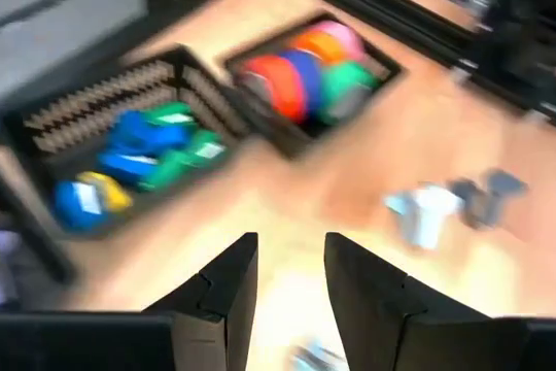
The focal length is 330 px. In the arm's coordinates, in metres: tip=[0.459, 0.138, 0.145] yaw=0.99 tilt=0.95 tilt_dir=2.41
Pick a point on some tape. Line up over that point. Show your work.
Tape: at (138, 155)
Going straight down, the gripper lands at: (231, 332)
Offset right in the image ≈ -0.082 m
Offset up in the image ≈ 0.123 m
Image right, in the arm's axes = (cos(yaw), sin(yaw)) = (cos(0.99), sin(0.99)) = (0.549, 0.836)
Image up, in the arm's axes = (-sin(yaw), cos(yaw)) = (-0.836, 0.549)
Move = offset right × image right + offset up × image up = -0.082 × (0.549, 0.836) + 0.123 × (-0.836, 0.549) = (-0.148, -0.001) m
Goal = tip + move = (0.459, 0.138) + (-0.148, -0.001) = (0.311, 0.137) m
Distance to move = √((-0.148)² + (-0.001)²) = 0.148 m
Lined up already (within 0.02 m)? 0.148 ≥ 0.02, so no
